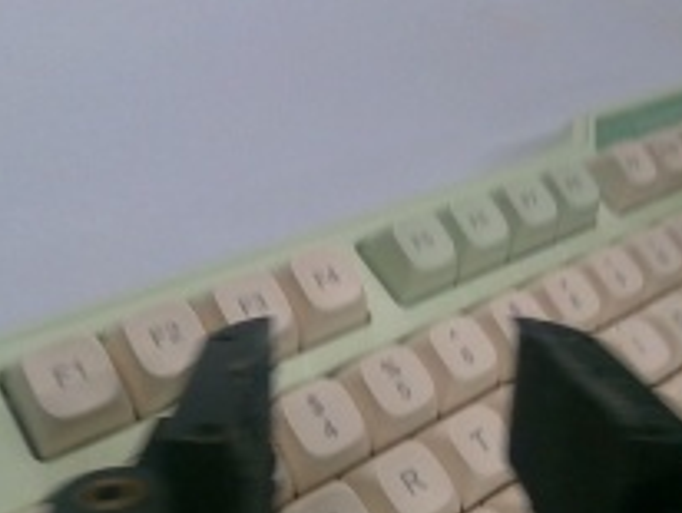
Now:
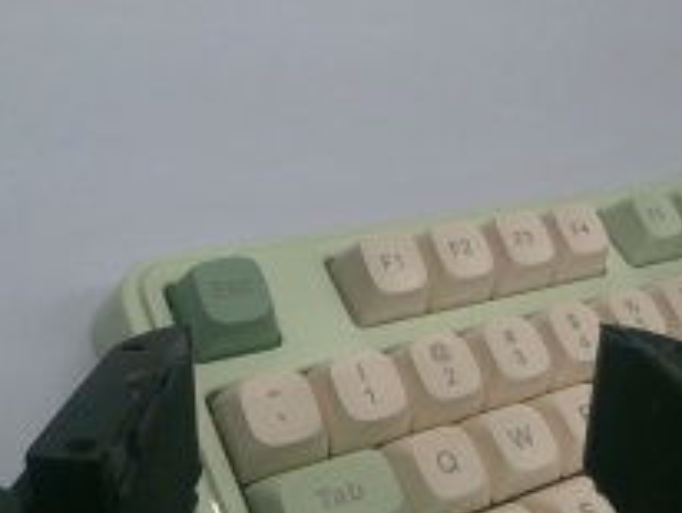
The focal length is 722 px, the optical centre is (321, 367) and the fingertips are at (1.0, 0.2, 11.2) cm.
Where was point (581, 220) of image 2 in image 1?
[328, 265]
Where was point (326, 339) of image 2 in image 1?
out of view
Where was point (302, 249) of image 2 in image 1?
out of view
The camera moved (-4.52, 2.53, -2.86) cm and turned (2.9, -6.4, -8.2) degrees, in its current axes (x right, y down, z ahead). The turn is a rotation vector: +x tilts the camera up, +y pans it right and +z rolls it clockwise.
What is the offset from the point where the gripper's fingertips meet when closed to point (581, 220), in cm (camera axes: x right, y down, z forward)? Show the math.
Match in image 1: (328, 265)
Lens distortion: small
Without the rotation = (328, 265) rotated by (-2.9, 6.4, 8.2) degrees = (421, 309)
Shift in x = 421 - 581 = -160 px
Pixels from centre = 421 - 321 = 100 px
Depth = (focal length × move right - pixels from centre × move ahead) / shift = (722 × (-4.52) - 100 × (-2.86)) / (-160) = (-3263.44 - (-286)) / (-160) = -2977.44 / (-160) = 18.6 cm
Right of the camera = (x - centre x) × depth / focal length = (581 - 321) × 18.6 / 722 = 6.7 cm
Down from the camera = (y - centre y) × depth / focal length = (220 - 367) × 18.6 / 722 = -3.8 cm
Offset = (right, down, depth) - fingertips = (6.7, -3.8, 18.6) - (1.0, 0.2, 11.2) = (5.7, -4.0, 7.4) cm
If I closed now, would that point be between the fingertips? no
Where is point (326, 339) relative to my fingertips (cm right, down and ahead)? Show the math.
Match in image 1: out of view, so can't triangulate
Estimated depth ≈ 15.3 cm
Right of the camera = (x - centre x) × depth / focal length = (326 - 321) × 15.3 / 722 = 0.1 cm
Down from the camera = (y - centre y) × depth / focal length = (339 - 367) × 15.3 / 722 = -0.6 cm
Offset = (right, down, depth) - fingertips = (0.1, -0.6, 15.3) - (1.0, 0.2, 11.2) = (-0.9, -0.8, 4.1) cm
If I closed now, would that point be between the fingertips? no
